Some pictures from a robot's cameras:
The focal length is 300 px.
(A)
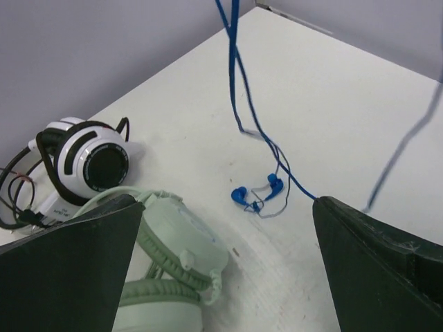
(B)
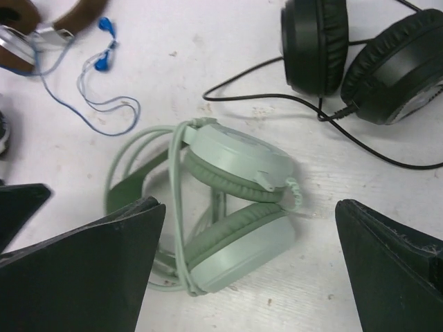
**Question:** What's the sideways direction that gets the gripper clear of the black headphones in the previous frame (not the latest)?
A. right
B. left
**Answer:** A

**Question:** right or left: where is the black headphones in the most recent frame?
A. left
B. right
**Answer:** B

